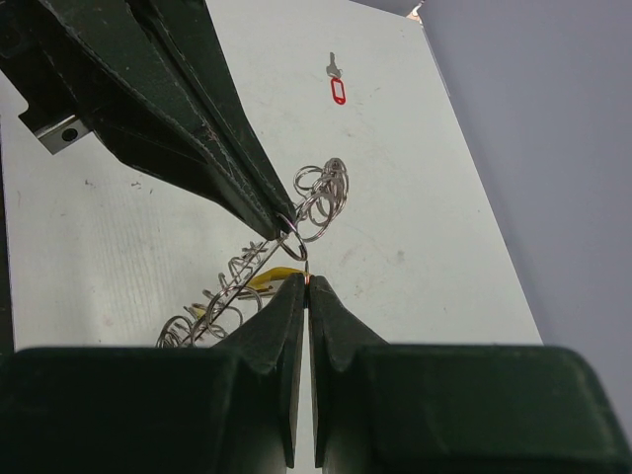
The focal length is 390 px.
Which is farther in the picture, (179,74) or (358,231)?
(358,231)

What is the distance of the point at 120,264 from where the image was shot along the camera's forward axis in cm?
36.6

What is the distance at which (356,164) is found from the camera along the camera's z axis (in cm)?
56.9

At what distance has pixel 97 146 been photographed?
39.2cm

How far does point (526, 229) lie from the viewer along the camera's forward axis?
672mm

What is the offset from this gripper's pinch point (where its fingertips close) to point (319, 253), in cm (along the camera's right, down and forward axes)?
(1.0, 0.3, 33.3)

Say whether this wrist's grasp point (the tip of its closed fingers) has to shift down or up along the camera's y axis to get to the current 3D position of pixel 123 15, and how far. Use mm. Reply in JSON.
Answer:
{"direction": "up", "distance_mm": 79}

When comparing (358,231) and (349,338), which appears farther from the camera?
(358,231)

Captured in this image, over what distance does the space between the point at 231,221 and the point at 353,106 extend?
0.975 feet

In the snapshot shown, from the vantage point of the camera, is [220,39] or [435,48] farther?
[435,48]

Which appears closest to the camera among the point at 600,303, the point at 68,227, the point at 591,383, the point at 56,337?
the point at 591,383

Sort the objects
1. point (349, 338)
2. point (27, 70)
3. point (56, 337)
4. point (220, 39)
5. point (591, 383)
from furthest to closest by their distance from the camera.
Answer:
point (220, 39), point (56, 337), point (27, 70), point (349, 338), point (591, 383)

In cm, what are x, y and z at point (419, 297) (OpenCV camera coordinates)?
(14.6, 8.6, 54.0)

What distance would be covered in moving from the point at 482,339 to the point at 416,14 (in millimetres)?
677

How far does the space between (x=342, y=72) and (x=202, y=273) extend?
407 mm

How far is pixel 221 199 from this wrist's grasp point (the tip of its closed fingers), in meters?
0.046

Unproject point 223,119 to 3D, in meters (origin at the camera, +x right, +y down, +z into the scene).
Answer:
(-0.029, -0.037, 0.125)

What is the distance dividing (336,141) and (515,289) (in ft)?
1.306

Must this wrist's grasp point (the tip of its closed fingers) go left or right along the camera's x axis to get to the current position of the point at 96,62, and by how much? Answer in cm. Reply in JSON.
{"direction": "left", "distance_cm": 5.7}

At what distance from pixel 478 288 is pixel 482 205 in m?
0.166

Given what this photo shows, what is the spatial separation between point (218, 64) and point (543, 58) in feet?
2.244

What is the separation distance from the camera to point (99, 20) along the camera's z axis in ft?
0.336

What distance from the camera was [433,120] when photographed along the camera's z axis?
70.7 cm

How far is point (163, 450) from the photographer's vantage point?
0.028m

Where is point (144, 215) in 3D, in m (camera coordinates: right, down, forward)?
(-0.171, -0.020, 0.392)

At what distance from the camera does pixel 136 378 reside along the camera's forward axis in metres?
0.031

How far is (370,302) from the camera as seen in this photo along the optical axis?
496 millimetres
